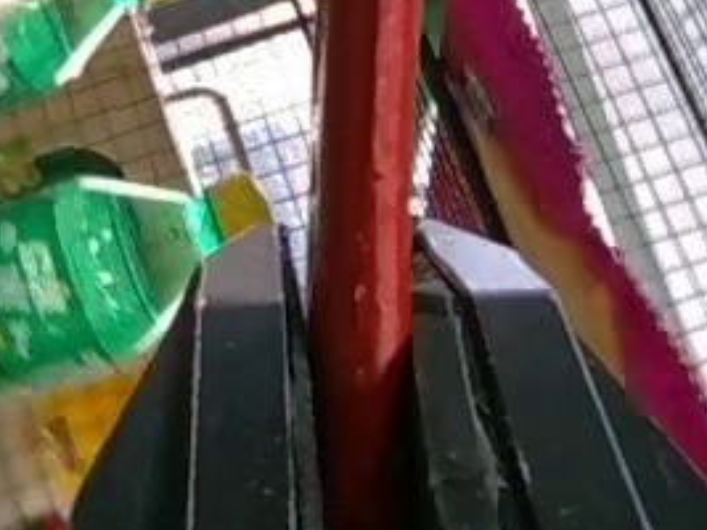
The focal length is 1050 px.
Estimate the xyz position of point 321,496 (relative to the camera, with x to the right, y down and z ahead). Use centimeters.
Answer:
(-0.2, 1.5, 7.1)

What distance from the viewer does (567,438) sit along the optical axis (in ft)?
0.226

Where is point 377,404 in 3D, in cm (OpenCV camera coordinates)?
(0.1, 0.9, 7.2)

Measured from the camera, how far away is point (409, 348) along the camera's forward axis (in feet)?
0.242

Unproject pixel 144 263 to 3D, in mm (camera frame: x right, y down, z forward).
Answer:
(-66, 0, 324)

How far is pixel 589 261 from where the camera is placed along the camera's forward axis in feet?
0.578

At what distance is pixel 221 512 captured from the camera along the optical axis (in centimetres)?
6.3

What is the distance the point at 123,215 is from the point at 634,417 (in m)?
0.266

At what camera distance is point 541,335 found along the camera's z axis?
77 mm

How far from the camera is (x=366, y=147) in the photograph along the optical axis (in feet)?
0.234

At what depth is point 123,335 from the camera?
12.40 inches

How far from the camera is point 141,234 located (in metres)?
0.325

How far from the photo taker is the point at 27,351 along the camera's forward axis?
0.986ft

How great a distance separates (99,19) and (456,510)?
0.304 metres
